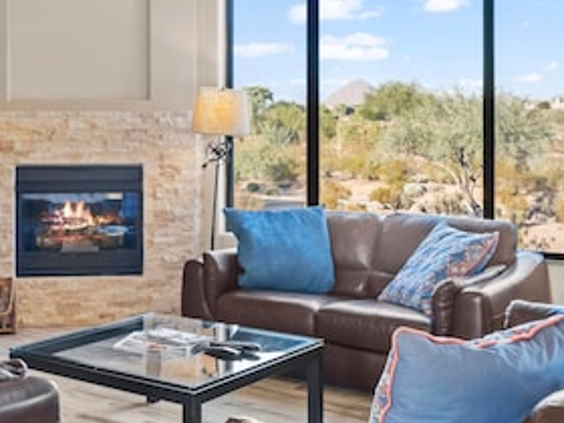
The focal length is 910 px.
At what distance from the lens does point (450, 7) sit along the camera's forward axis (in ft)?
18.1

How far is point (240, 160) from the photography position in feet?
20.8

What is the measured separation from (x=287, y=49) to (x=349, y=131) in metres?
0.73

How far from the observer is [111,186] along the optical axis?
6.14m

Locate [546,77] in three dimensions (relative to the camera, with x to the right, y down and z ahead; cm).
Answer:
(146, -75, 524)

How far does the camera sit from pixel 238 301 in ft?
15.9

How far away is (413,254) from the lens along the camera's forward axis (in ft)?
16.2

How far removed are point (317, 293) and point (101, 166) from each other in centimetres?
191

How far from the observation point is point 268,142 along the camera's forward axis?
20.4ft

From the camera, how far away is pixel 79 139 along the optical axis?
6.03 metres

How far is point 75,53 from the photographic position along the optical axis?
609 cm

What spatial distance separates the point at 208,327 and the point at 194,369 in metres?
0.67

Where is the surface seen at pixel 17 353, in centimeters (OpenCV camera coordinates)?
(-104, 56, 351)

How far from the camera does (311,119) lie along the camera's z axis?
6.01m

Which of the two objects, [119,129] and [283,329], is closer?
[283,329]

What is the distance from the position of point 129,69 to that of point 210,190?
102 cm

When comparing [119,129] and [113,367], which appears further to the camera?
[119,129]

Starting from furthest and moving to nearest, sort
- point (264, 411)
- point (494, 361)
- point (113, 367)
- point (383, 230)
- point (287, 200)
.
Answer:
1. point (287, 200)
2. point (383, 230)
3. point (264, 411)
4. point (113, 367)
5. point (494, 361)

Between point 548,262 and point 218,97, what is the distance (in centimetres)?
214

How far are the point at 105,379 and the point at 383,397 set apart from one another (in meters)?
1.61

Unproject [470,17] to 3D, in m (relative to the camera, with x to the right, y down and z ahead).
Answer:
(1.10, -1.15, 5.45)

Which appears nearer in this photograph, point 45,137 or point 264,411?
point 264,411

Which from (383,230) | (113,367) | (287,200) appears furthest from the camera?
(287,200)
